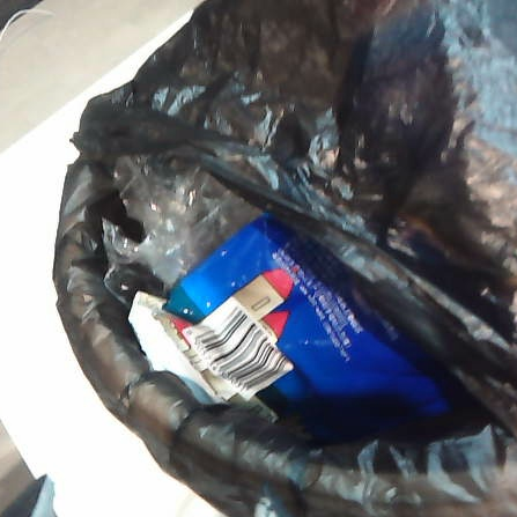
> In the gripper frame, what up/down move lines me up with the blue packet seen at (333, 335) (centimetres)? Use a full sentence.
The TCP, moving up or down in the end effector's frame to center on the blue packet seen at (333, 335), needs to go 2.9 cm down.
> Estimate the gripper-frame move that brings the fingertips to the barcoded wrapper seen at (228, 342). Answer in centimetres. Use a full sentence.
The fingertips will meet the barcoded wrapper seen at (228, 342) after a gripper-frame move of 1.7 cm to the right, 3.6 cm down and 8.4 cm forward.
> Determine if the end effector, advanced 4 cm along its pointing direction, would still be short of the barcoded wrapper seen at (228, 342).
Yes.
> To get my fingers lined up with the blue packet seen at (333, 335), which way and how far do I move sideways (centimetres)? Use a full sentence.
The horizontal offset in the image from the tool tip to the blue packet seen at (333, 335) is 5.2 cm to the right.
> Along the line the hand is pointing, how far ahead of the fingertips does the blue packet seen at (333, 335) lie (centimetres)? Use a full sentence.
In the gripper's forward direction, the gap from the tips to the blue packet seen at (333, 335) measures 8.0 cm.
